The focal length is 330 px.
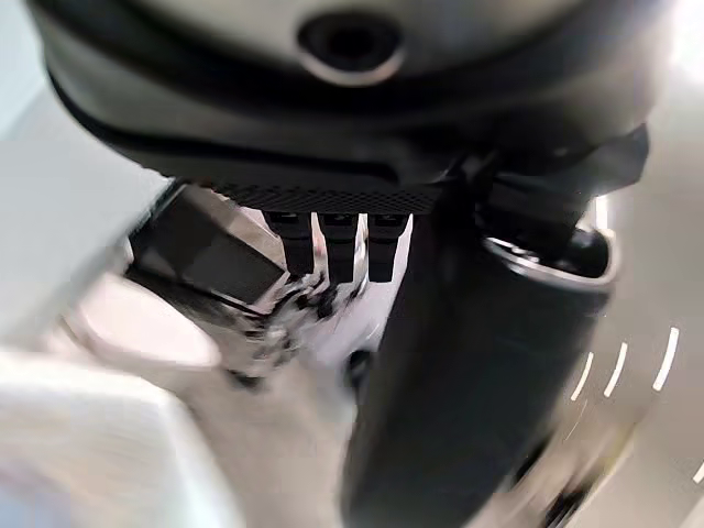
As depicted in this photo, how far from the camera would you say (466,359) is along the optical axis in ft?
0.240

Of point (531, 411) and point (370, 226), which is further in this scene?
point (370, 226)

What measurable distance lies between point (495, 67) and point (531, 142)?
0.053 ft

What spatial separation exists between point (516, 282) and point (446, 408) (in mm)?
36

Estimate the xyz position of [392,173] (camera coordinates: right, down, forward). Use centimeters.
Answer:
(0.4, -1.9, 6.2)

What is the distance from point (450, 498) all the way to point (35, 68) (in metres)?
0.305

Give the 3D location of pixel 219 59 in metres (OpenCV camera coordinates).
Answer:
(-0.020, -0.029, 0.044)

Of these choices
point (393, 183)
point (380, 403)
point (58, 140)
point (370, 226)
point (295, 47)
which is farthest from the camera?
point (58, 140)

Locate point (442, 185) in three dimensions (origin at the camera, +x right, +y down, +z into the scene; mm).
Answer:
(15, -18, 67)

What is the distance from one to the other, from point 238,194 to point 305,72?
0.040 metres

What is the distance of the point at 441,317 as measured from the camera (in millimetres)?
72

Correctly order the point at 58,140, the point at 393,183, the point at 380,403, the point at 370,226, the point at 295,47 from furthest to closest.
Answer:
the point at 58,140 → the point at 370,226 → the point at 380,403 → the point at 393,183 → the point at 295,47

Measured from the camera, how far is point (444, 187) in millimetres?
68

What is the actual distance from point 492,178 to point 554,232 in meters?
0.018

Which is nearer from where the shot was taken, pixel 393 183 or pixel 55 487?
pixel 393 183

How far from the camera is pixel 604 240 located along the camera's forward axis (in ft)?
0.229

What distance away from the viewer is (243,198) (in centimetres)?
8.1

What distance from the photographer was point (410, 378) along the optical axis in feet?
0.267

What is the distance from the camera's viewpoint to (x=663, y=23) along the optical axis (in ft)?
0.136

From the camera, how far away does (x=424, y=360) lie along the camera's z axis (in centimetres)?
7.8

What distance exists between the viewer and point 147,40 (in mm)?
42

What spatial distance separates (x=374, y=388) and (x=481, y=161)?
0.065 metres

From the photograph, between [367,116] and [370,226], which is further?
[370,226]
